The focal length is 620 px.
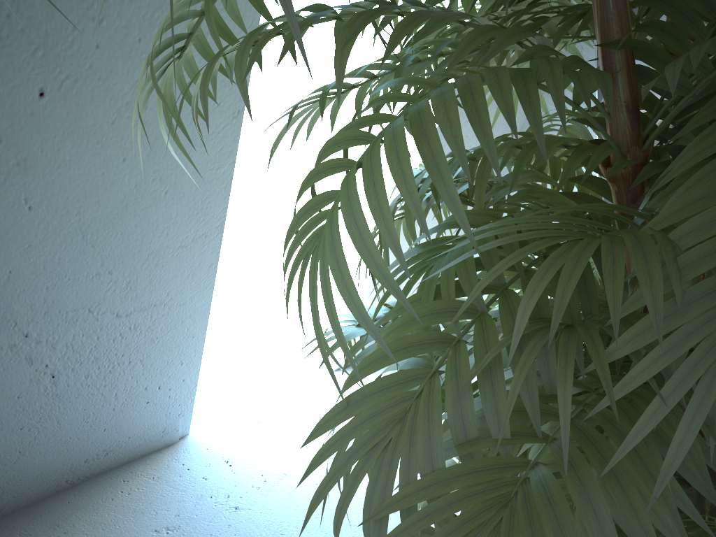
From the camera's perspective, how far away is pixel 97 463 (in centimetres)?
209

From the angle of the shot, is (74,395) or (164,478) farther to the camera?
(164,478)

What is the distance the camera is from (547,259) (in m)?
0.35

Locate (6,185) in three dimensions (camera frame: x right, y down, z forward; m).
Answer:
(-0.65, -0.15, 1.15)

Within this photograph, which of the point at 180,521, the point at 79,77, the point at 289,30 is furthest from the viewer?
the point at 180,521

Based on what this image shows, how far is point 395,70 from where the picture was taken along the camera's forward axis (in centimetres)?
63

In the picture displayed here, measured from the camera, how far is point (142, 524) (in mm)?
1869

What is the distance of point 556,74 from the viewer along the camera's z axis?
1.25 ft

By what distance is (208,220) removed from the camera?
154cm

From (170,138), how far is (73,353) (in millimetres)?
679

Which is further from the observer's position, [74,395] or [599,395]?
[74,395]

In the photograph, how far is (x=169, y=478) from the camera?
2.08 m

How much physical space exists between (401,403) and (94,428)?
181 cm

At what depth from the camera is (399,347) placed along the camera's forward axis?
394mm

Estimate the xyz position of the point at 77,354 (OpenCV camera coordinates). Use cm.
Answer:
(-73, 22, 162)

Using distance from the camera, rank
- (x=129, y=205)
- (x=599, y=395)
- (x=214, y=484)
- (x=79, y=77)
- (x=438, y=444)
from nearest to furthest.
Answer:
(x=438, y=444) → (x=599, y=395) → (x=79, y=77) → (x=129, y=205) → (x=214, y=484)

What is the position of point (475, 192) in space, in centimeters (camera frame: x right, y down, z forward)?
(10, -6, 53)

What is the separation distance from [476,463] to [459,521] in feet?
0.12

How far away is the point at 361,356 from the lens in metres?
0.75

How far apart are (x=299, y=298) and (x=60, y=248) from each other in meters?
1.08

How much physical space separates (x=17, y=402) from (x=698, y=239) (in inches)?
67.2

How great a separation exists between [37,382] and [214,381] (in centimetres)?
110

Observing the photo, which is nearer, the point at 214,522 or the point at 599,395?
the point at 599,395
